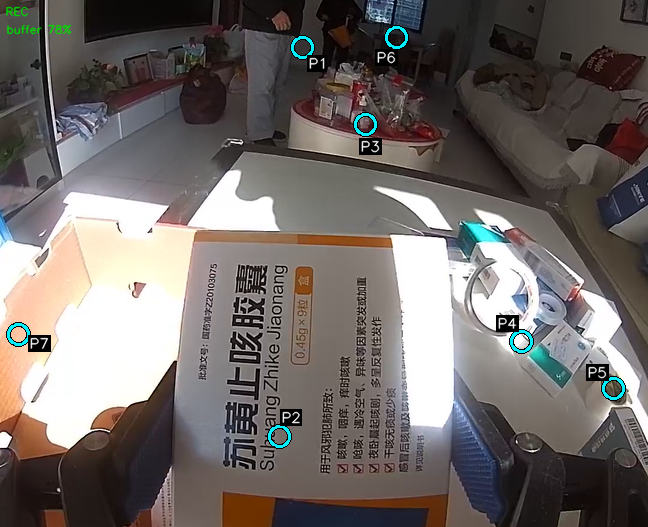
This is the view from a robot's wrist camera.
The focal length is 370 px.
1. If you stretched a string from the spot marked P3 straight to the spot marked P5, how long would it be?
About 56.3 inches apart.
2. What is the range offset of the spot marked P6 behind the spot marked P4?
176.7 inches.
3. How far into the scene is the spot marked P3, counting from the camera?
I'd estimate 59.5 inches.
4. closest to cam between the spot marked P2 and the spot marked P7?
I'd say the spot marked P2.
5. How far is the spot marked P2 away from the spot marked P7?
Estimated: 10.4 inches.
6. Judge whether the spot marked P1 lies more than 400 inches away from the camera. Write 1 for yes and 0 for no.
0
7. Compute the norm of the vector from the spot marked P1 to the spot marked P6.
roughly 62.8 inches
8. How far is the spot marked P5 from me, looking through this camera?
Close to 11.5 inches.
